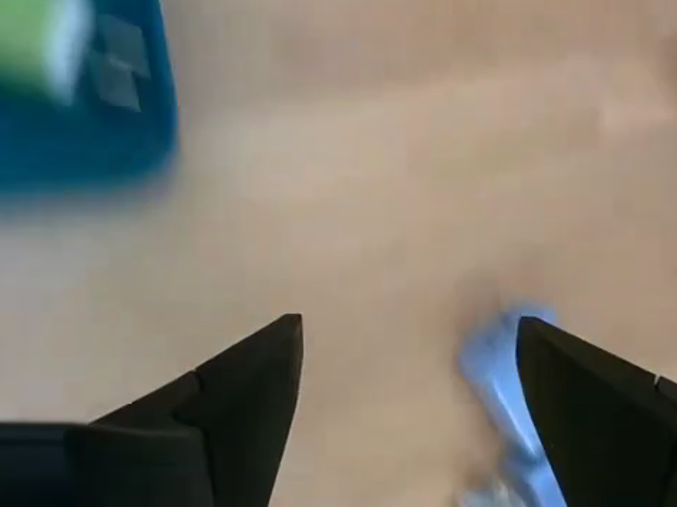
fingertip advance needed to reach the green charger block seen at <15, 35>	6.2 centimetres
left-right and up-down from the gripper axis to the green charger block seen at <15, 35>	left 12.0 centimetres, up 7.1 centimetres
